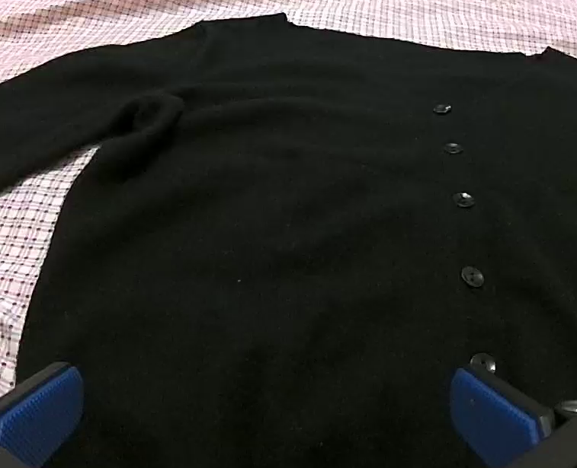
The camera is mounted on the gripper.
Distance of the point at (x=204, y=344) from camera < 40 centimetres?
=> Yes.
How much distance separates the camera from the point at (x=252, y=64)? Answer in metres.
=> 0.432 metres.
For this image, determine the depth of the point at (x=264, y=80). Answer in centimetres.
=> 41.6 centimetres.
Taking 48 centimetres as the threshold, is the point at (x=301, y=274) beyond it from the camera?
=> No.
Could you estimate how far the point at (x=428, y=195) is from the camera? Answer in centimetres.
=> 31.2 centimetres.
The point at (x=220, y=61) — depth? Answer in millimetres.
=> 438 millimetres.
